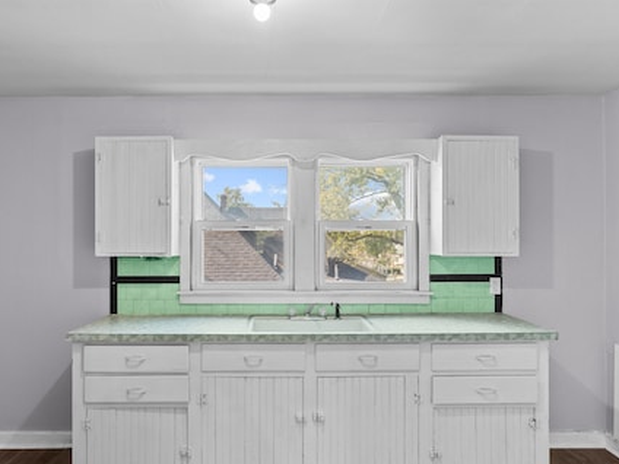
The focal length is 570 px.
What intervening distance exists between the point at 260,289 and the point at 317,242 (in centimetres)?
51

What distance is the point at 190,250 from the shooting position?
387 cm

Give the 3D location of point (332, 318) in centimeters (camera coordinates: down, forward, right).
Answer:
(57, 378, 15)

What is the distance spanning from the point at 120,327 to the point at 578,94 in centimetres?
337

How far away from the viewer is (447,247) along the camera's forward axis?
3685mm

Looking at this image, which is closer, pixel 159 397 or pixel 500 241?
pixel 159 397

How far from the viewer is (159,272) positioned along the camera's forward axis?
384 centimetres

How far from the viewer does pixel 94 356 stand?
10.3ft

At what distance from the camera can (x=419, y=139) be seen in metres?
3.90

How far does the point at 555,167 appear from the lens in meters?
4.02

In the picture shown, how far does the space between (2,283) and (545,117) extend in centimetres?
389

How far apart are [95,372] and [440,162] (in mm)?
2459

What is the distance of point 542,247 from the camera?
13.2 ft

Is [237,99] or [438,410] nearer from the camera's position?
[438,410]

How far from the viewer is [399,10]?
2527 millimetres

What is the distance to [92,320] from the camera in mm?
3824

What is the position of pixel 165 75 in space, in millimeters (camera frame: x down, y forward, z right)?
(-948, 3424, -871)

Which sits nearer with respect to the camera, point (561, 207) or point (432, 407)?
point (432, 407)

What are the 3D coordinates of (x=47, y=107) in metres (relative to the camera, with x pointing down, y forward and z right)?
(-0.86, 3.84, -1.80)

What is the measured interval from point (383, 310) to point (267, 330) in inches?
33.8

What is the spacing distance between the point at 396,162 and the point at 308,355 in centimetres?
155
